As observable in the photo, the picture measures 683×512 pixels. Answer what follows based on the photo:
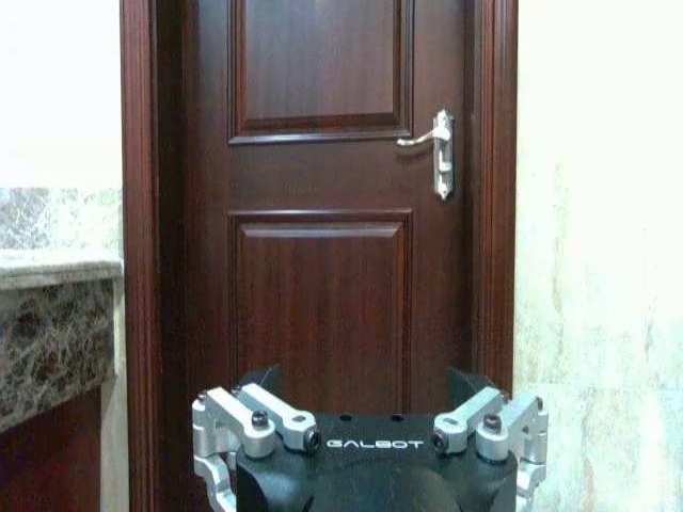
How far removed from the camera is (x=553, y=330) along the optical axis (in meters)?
0.649

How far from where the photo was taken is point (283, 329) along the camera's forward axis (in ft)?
2.710

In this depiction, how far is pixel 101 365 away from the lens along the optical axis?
730mm

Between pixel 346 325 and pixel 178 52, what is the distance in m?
0.628

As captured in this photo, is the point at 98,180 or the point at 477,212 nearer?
the point at 477,212

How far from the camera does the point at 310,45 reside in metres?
0.797

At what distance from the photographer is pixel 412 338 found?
78.6cm

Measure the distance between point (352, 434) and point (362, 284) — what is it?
26.02 inches

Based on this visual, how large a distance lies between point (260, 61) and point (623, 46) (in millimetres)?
733

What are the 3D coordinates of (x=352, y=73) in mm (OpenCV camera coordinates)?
(16, -323, 785)

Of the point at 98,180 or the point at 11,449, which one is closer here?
the point at 11,449

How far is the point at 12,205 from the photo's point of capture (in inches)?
31.24

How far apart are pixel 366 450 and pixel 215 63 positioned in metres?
0.870

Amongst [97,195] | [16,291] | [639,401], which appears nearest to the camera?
[16,291]

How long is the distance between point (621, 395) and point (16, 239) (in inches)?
51.44

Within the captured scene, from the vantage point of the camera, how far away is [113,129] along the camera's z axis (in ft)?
2.550

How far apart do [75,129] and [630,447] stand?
125.7cm

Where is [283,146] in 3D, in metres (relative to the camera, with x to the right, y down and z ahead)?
(-0.146, -0.203, 0.811)

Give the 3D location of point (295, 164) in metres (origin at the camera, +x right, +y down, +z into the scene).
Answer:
(-0.118, -0.171, 0.808)

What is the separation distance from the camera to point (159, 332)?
771mm

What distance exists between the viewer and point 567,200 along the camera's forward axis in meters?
0.641

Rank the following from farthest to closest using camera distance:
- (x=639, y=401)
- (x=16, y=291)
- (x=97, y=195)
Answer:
(x=97, y=195)
(x=639, y=401)
(x=16, y=291)

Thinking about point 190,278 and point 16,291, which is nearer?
point 16,291
